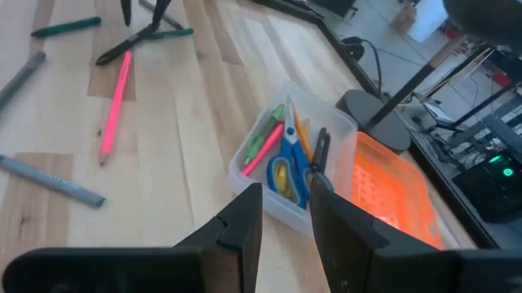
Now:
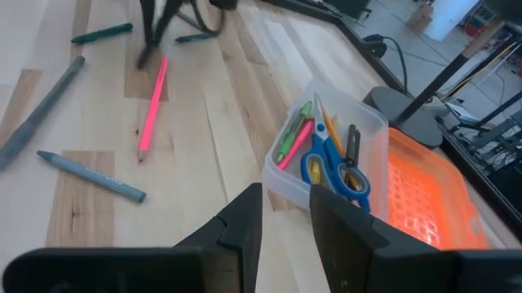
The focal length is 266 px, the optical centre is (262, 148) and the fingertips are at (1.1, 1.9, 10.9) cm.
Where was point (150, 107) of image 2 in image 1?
[112, 107]
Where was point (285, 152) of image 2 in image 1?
[252, 156]
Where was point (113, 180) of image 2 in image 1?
[70, 184]
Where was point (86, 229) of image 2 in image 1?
[37, 235]
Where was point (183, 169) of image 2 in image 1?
[146, 173]
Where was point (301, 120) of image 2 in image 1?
[272, 122]
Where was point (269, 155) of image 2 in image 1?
[234, 159]
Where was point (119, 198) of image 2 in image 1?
[75, 203]
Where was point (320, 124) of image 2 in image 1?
[290, 127]
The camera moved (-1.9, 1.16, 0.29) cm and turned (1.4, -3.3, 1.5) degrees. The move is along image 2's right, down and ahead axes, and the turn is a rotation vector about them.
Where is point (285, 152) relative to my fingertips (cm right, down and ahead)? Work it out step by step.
In image 1: (252, 156)
Lens distortion: small
With the camera's turn undone = (252, 156) rotated by (-1.4, 3.3, -1.5) degrees = (268, 163)
Parallax in x = 268 - 285 = -17 px
Pixels from centre = 268 - 262 = 6 px
Depth = (focal length * move right - pixels from centre * move ahead) / parallax = (266 * (-1.9) - 6 * 0.29) / (-17) = (-505.4 - 1.74) / (-17) = -507.14 / (-17) = 29.8 cm
Right of the camera = (x - centre x) * depth / focal length = (285 - 262) * 29.8 / 266 = 2.6 cm
Down from the camera = (y - centre y) * depth / focal length = (152 - 148) * 29.8 / 266 = 0.4 cm
From the fingertips = (right, down, depth) - fingertips = (2.6, 0.4, 29.8) - (1.1, 1.9, 10.9) = (1.5, -1.5, 18.9) cm
Between the fingers? no
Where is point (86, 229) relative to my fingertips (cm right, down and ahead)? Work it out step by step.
In image 1: (37, 235)
Lens distortion: small
With the camera's turn undone = (37, 235) rotated by (-1.4, 3.3, -1.5) degrees = (63, 244)
Parallax in x = 63 - 86 = -23 px
Pixels from centre = 63 - 262 = -199 px
Depth = (focal length * move right - pixels from centre * move ahead) / parallax = (266 * (-1.9) - (-199) * 0.29) / (-23) = (-505.4 - (-57.71)) / (-23) = -447.69 / (-23) = 19.5 cm
Right of the camera = (x - centre x) * depth / focal length = (86 - 262) * 19.5 / 266 = -12.9 cm
Down from the camera = (y - centre y) * depth / focal length = (229 - 148) * 19.5 / 266 = 5.9 cm
From the fingertips = (right, down, depth) - fingertips = (-12.9, 5.9, 19.5) - (1.1, 1.9, 10.9) = (-14.0, 4.0, 8.6) cm
Between the fingers? no
